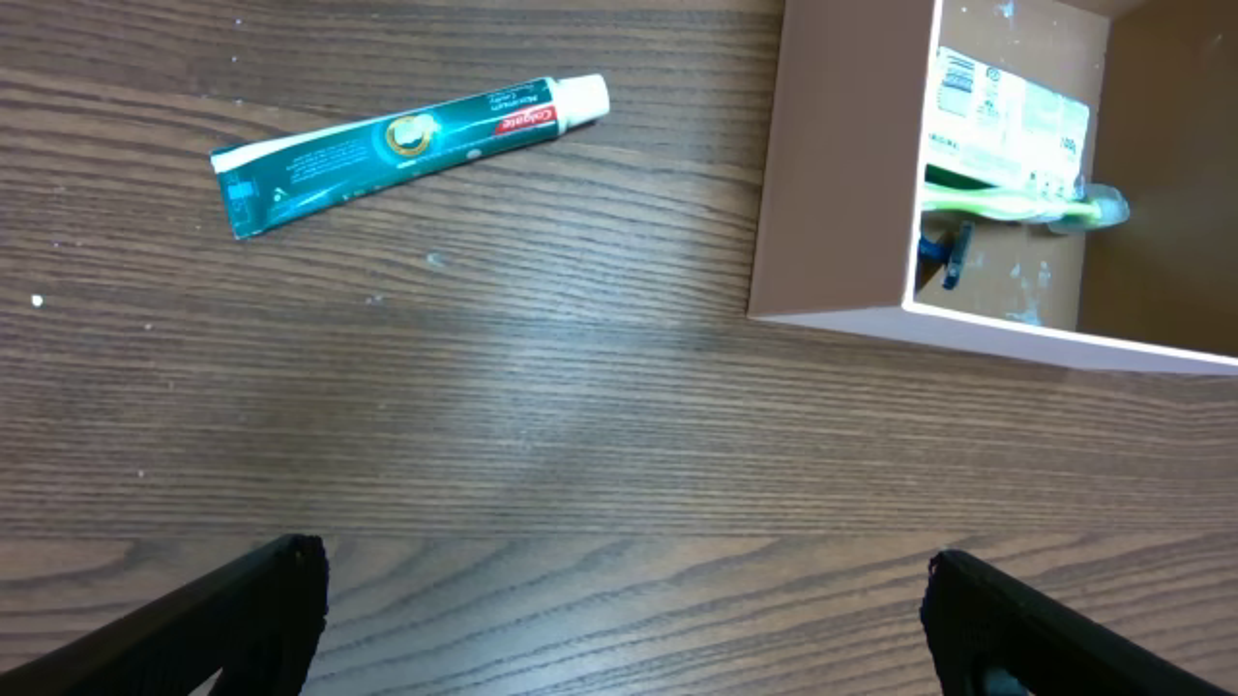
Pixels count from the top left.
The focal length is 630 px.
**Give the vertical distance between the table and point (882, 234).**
3.6 inches

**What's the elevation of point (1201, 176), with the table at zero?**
2.1 inches

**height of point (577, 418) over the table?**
0.0 inches

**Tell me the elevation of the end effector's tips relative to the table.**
6.5 inches

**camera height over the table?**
10.2 inches

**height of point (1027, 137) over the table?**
1.2 inches

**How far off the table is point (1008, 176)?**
1.3 inches

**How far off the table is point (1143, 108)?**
1.0 inches

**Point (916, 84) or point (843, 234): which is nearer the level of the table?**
point (843, 234)

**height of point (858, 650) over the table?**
0.0 inches

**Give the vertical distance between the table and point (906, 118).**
3.8 inches

